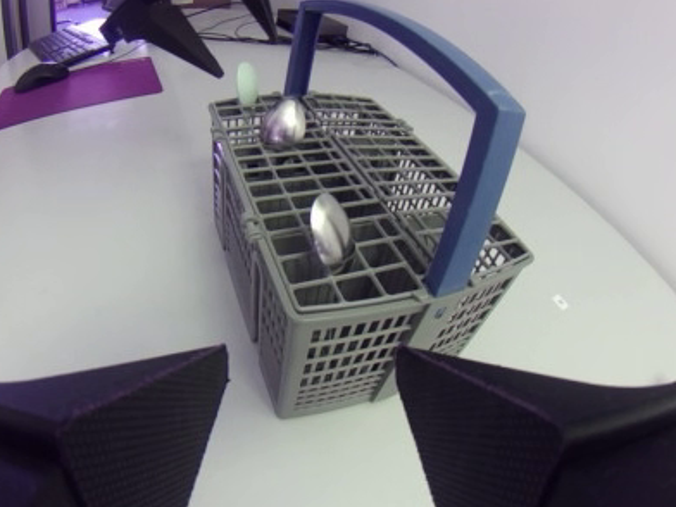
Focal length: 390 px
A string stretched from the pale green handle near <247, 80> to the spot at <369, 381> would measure 23.9 cm.
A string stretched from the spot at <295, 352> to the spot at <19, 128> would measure 60.9 cm.
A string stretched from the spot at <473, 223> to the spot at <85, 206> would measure 37.6 cm.
